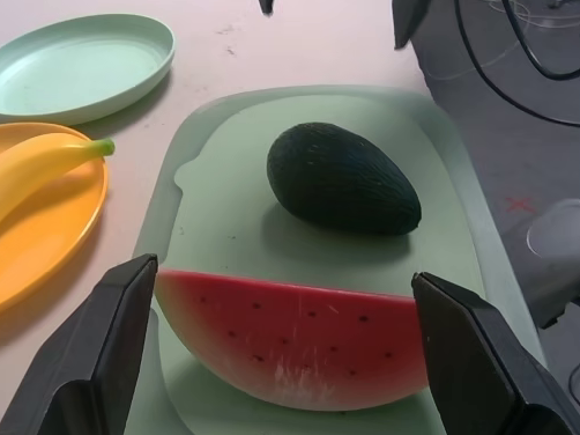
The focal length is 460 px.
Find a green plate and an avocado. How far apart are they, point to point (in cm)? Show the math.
Green plate: at (73, 71), depth ≈ 44.8 cm
Avocado: at (329, 175), depth ≈ 22.5 cm
Gap across the image ≈ 25.6 cm
Depth gap = 44.8 - 22.5 = 22.3 cm
Straight-line distance = √(gap across the image² + depth gap²) = √(25.6² + 22.3²) = 34.0 cm
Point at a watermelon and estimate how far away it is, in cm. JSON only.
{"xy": [298, 346], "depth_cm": 16.6}
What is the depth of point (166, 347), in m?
0.214
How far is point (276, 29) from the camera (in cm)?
47.0
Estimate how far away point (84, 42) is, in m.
0.490
